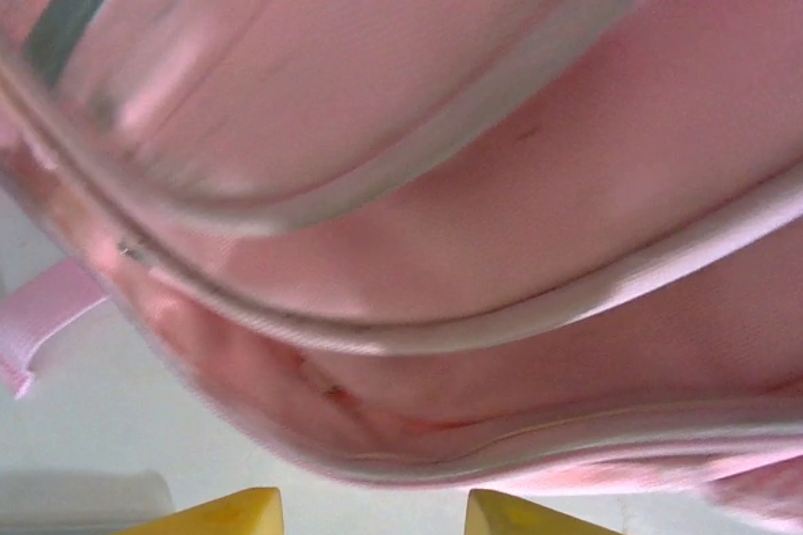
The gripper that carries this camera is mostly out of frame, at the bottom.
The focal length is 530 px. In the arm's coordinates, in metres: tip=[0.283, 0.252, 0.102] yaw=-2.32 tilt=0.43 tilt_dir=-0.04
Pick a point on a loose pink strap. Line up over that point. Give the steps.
Loose pink strap: pixel (38, 327)
Spot straight below the gripper: (449, 390)
Error right in the picture ≈ -0.171 m
Error up in the picture ≈ 0.014 m
Picture right, in the arm's axes = (cos(yaw), sin(yaw)) = (cos(-2.32), sin(-2.32)) = (-0.681, -0.732)
Picture up, in the arm's axes = (-sin(yaw), cos(yaw)) = (0.732, -0.681)
Move = error right × picture right + error up × picture up = -0.171 × (-0.681, -0.732) + 0.014 × (0.732, -0.681) = (0.127, 0.116) m
New position = tip + move = (0.283, 0.252) + (0.127, 0.116) = (0.410, 0.368) m
Length of the move = √(0.127² + 0.116²) = 0.172 m
Lined up already (within 0.02 m)? 0.172 ≥ 0.02, so no
